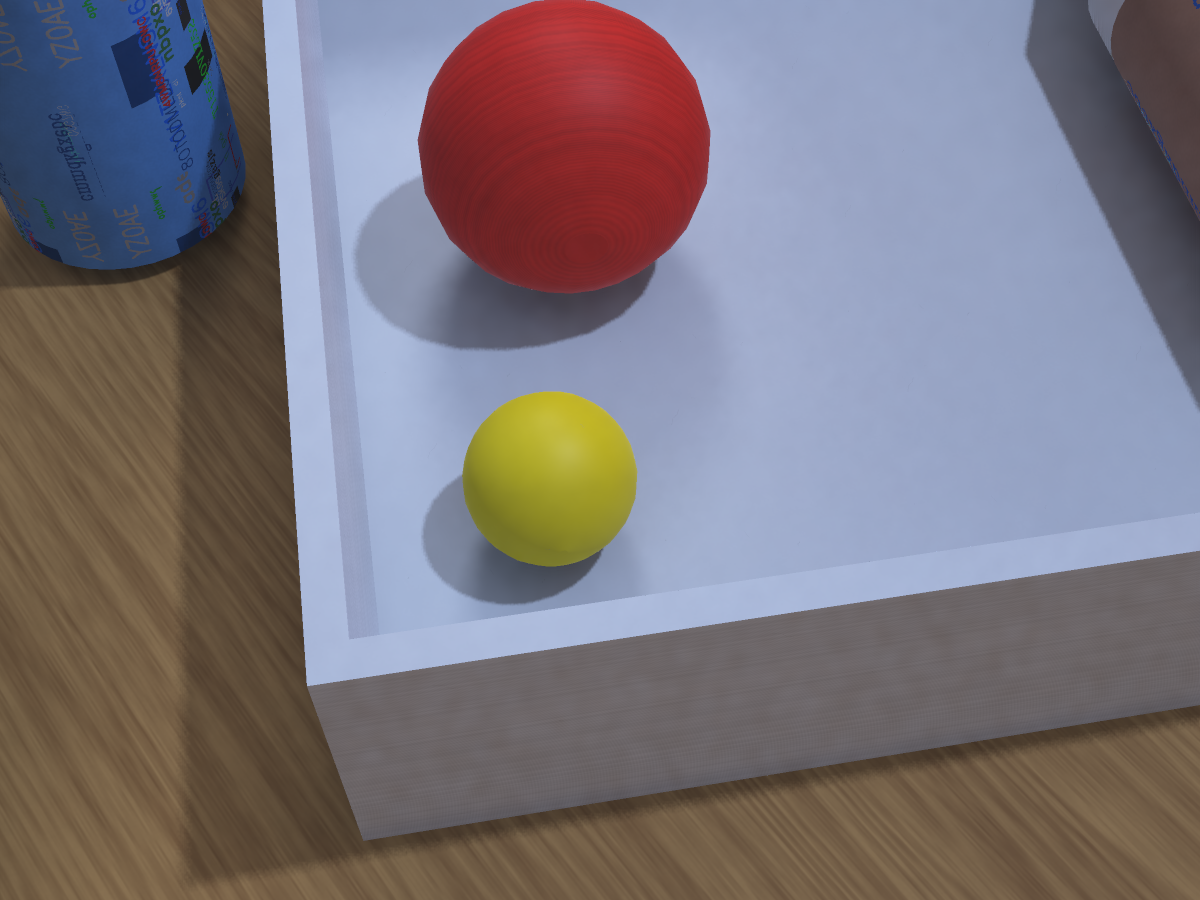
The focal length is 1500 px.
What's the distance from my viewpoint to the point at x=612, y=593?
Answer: roughly 13.6 inches
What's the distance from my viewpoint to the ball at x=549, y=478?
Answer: roughly 12.6 inches
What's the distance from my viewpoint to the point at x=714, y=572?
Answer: roughly 13.8 inches
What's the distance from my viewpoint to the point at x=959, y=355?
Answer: roughly 15.2 inches
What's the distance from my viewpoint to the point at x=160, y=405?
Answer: roughly 15.0 inches
